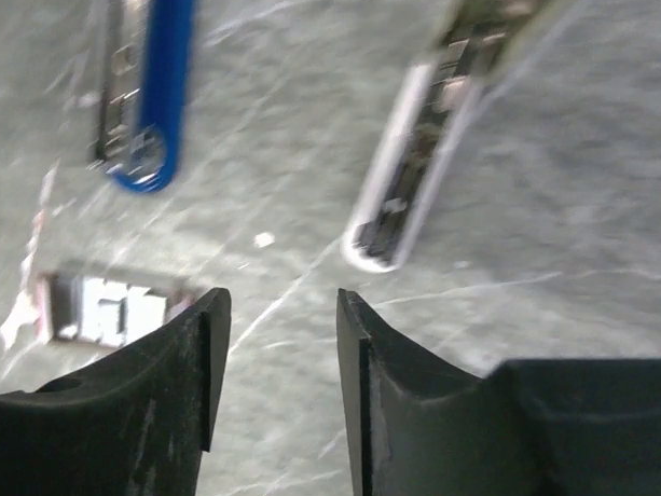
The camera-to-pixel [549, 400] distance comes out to 34 millimeters.
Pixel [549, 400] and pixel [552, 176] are 212 millimeters apart.
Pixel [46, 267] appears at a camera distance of 247 millimeters.
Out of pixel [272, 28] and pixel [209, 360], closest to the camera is pixel [209, 360].
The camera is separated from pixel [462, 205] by 228 millimeters.
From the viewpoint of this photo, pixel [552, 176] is 223 millimeters away.
